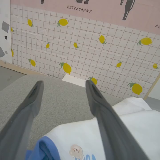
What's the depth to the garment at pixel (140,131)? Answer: 275 mm
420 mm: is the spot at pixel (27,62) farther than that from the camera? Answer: yes
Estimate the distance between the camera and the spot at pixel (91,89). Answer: 109 mm
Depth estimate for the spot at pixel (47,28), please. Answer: 832 mm
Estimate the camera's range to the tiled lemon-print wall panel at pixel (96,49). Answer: 867 mm
